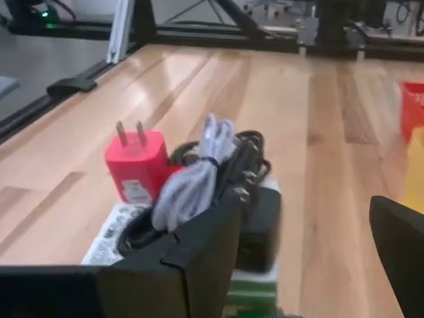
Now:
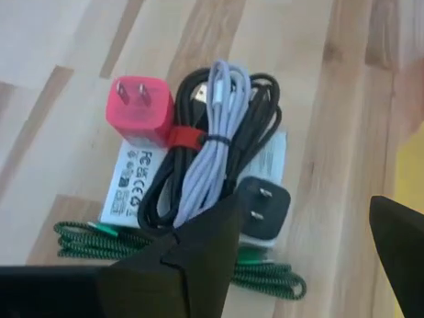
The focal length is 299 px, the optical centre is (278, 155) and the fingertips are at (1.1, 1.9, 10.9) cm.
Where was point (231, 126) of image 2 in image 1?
[219, 153]
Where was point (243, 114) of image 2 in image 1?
[231, 151]
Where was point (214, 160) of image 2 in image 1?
[200, 169]
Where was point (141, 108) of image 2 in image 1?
[137, 148]
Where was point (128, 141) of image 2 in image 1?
[122, 197]
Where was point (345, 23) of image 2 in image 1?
[321, 121]
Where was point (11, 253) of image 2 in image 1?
out of view
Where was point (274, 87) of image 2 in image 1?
[261, 140]
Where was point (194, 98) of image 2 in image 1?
[187, 155]
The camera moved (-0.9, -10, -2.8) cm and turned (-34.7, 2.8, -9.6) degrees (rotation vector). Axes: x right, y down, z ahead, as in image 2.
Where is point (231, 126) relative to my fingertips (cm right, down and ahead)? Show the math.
Match in image 1: (219, 153)
Lens distortion: small
Corrected for the turn = (219, 153) rotated by (34.7, -2.8, 9.6) degrees = (207, -71)
Disparity in y = -71 - 126 = -197 px
Pixels from centre = -71 - 155 = -226 px
Depth = (focal length * move down - pixels from centre * move ahead) / disparity = (299 * (-10) - (-226) * (-2.8)) / (-197) = (-2990 - 632.8) / (-197) = -3622.8 / (-197) = 18.4 cm
Right of the camera = (x - centre x) * depth / focal length = (231 - 278) * 18.4 / 299 = -2.9 cm
Down from the camera = (y - centre y) * depth / focal length = (126 - 155) * 18.4 / 299 = -1.8 cm
Offset = (right, down, depth) - fingertips = (-2.9, -1.8, 18.4) - (1.1, 1.9, 10.9) = (-4.0, -3.7, 7.5) cm
Between the fingers? no
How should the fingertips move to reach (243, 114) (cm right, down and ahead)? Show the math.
Match in image 1: (231, 151)
Lens distortion: small
Corrected for the turn = (231, 151) rotated by (34.7, -2.8, 9.6) degrees = (222, -71)
Disparity in y = -71 - 114 = -185 px
Pixels from centre = -71 - 155 = -226 px
Depth = (focal length * move down - pixels from centre * move ahead) / disparity = (299 * (-10) - (-226) * (-2.8)) / (-185) = (-2990 - 632.8) / (-185) = -3622.8 / (-185) = 19.6 cm
Right of the camera = (x - centre x) * depth / focal length = (243 - 278) * 19.6 / 299 = -2.3 cm
Down from the camera = (y - centre y) * depth / focal length = (114 - 155) * 19.6 / 299 = -2.7 cm
Offset = (right, down, depth) - fingertips = (-2.3, -2.7, 19.6) - (1.1, 1.9, 10.9) = (-3.4, -4.6, 8.7) cm
Between the fingers? no
